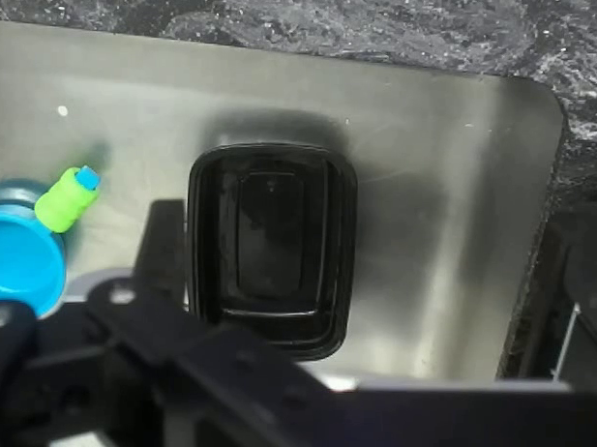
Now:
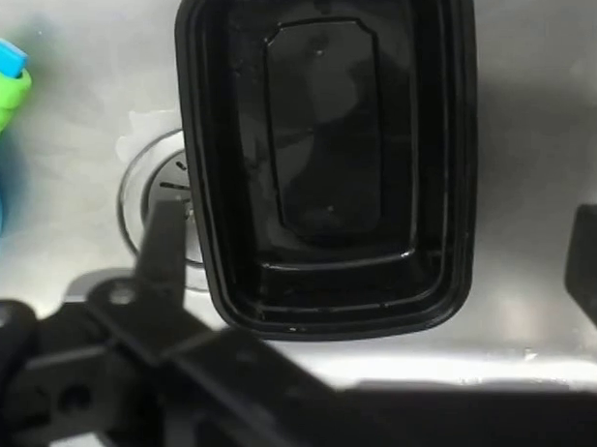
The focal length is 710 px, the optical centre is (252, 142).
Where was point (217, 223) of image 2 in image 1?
[199, 282]
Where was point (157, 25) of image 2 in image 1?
[177, 162]
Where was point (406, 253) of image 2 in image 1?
[312, 312]
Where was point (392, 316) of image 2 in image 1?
[297, 350]
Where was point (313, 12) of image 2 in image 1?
[269, 165]
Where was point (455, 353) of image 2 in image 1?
[338, 377]
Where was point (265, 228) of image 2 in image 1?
[227, 288]
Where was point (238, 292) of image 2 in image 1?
[206, 326]
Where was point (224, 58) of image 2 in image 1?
[214, 186]
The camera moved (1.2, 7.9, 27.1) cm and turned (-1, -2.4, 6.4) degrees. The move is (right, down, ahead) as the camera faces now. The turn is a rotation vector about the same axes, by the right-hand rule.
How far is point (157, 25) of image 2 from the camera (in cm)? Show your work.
Match in image 1: (177, 162)
Lens distortion: small
Corrected for the turn = (177, 162) rotated by (1, 2.4, -6.4) degrees = (209, 156)
Disparity in y = 156 − 25 = 131 px
Pixels from centre = 156 − 142 = 14 px
Depth = (focal length × move down − pixels from centre × move ahead) ÷ disparity = (710 × 7.9 − 14 × 27.1) ÷ 131 = (5609 − 379.4) ÷ 131 = 5229.6 ÷ 131 = 39.9 cm
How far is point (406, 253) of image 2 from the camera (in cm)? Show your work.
Match in image 1: (312, 312)
Lens distortion: small
Corrected for the turn = (312, 312) rotated by (1, 2.4, -6.4) degrees = (360, 290)
Disparity in x = 360 − 406 = -46 px
Pixels from centre = 360 − 252 = 108 px
Depth = (focal length × move right − pixels from centre × move ahead) ÷ disparity = (710 × 1.2 − 108 × 27.1) ÷ (-46) = (852 − 2926.8) ÷ (-46) = -2074.8 ÷ (-46) = 45.1 cm
